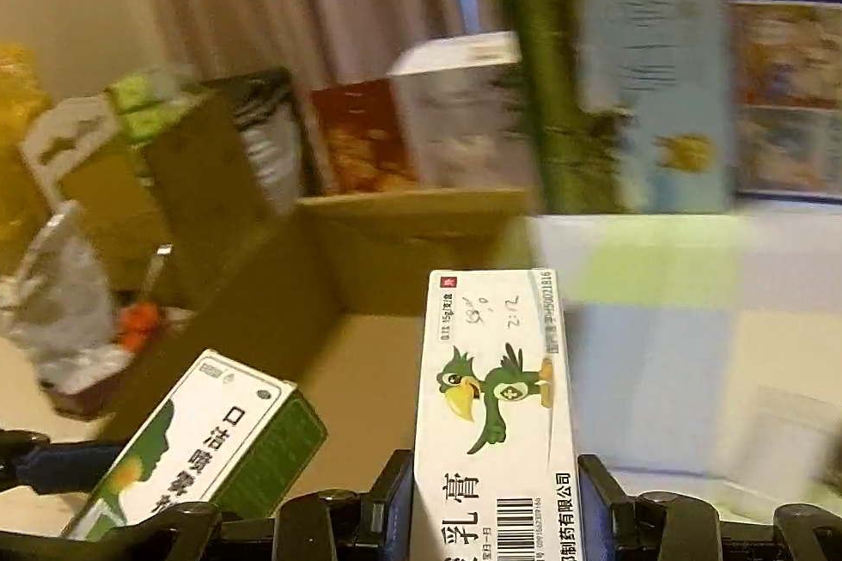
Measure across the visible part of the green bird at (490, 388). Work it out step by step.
Actual span ~ 2.6 cm
Edge pixels: (450, 408), (550, 361)
Span in pixels = sqrt((550 - 450)**2 + (408 - 361)**2) = 110 px
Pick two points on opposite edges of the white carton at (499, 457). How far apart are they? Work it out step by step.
Actual span ~ 3.4 cm
Edge pixels: (415, 458), (573, 457)
Span in pixels = sqrt((573 - 415)**2 + (458 - 457)**2) = 158 px
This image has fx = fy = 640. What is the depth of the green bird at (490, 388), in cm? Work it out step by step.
Distance = focal length * actual span / span in pixels = 640 * 2.6 / 110 = 15.1 cm
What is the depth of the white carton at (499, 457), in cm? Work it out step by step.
Distance = focal length * actual span / span in pixels = 640 * 3.4 / 158 = 13.8 cm
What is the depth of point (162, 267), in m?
1.201
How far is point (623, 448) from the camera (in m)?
0.439
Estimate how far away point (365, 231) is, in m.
0.550
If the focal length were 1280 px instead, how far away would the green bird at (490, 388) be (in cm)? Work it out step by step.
Distance = focal length * actual span / span in pixels = 1280 * 2.6 / 110 = 30.3 cm
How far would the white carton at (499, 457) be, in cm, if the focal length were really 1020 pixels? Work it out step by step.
Distance = focal length * actual span / span in pixels = 1020 * 3.4 / 158 = 21.9 cm
